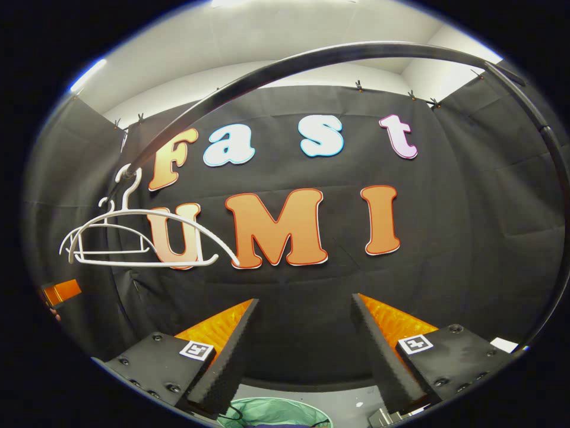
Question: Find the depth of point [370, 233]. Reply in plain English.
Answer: Somewhere near 702 mm.

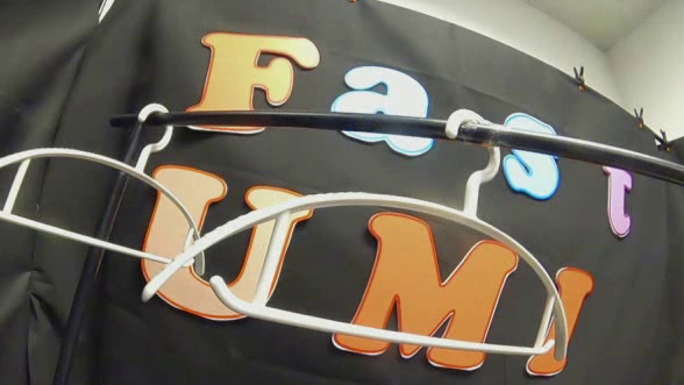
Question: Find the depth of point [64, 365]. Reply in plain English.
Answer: Somewhere near 268 mm.

